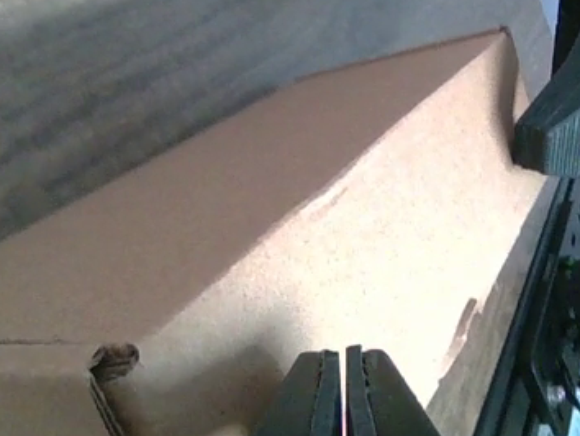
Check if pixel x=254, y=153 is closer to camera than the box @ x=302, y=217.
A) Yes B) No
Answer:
B) No
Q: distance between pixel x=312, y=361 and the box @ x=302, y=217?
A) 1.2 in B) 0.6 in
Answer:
A) 1.2 in
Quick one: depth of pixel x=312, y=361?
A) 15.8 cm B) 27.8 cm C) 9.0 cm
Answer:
C) 9.0 cm
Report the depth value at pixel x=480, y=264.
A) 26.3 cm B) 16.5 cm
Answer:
B) 16.5 cm
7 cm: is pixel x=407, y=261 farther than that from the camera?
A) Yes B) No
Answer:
A) Yes
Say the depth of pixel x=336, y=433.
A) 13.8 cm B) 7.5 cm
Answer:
B) 7.5 cm
